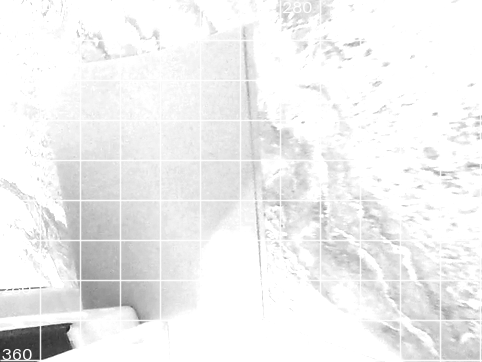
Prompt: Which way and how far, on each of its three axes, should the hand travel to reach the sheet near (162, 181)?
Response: Move 0.015 meters to the left, 0.021 meters up and 0.054 meters forward.

